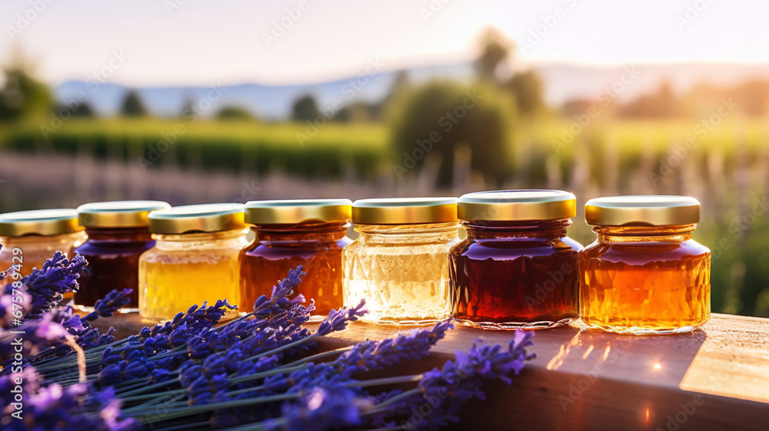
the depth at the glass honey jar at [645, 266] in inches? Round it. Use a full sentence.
The depth of the glass honey jar at [645, 266] is 19 in.
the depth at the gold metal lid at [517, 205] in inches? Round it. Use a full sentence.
The depth of the gold metal lid at [517, 205] is 19 in.
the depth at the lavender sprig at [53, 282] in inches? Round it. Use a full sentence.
The depth of the lavender sprig at [53, 282] is 18 in.
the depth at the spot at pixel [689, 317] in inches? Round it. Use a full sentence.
The depth of the spot at pixel [689, 317] is 19 in.
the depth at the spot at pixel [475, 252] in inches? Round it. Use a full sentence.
The depth of the spot at pixel [475, 252] is 19 in.
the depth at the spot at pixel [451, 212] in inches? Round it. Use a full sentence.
The depth of the spot at pixel [451, 212] is 21 in.
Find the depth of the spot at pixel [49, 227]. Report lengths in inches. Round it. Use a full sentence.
The distance from the camera to the spot at pixel [49, 227] is 24 in.
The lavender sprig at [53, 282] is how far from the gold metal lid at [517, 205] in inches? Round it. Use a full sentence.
Measured in 3D, the distance from the gold metal lid at [517, 205] to the lavender sprig at [53, 282] is 10 in.
